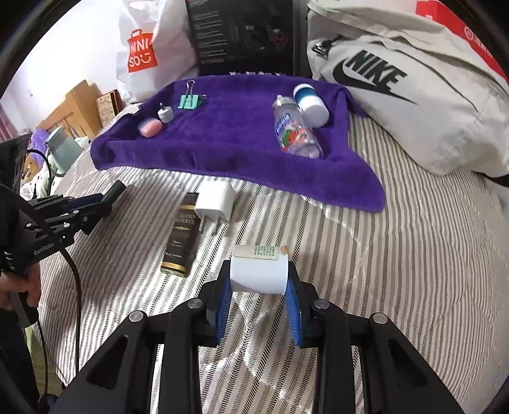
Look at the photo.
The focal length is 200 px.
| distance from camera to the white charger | 15.3 cm |
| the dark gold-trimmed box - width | 2.5 cm |
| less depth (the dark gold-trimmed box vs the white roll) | the white roll |
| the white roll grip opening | 3.1 cm |
